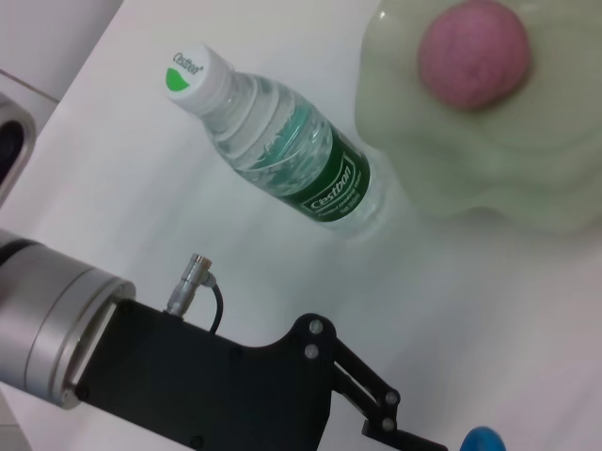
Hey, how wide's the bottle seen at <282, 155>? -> roughly 58 millimeters
